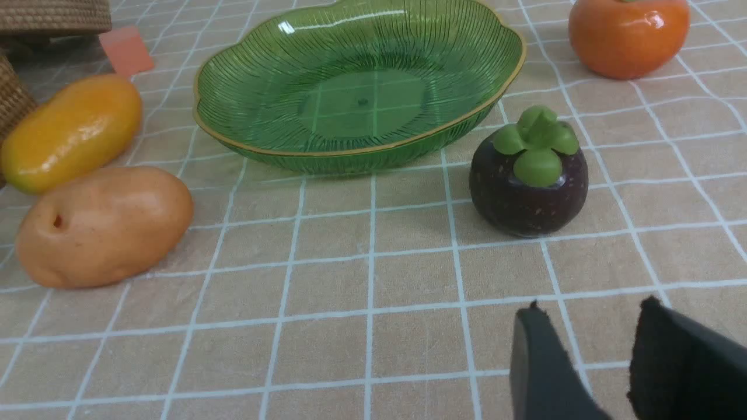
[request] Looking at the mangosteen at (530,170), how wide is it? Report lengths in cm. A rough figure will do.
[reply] 6cm
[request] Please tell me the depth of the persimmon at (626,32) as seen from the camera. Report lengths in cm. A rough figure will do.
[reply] 36cm
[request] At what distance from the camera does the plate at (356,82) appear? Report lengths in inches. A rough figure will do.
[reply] 18in
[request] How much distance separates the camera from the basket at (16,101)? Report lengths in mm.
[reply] 429mm
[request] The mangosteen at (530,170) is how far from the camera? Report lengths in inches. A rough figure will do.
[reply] 10in
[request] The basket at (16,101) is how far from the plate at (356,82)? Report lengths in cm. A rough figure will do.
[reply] 28cm
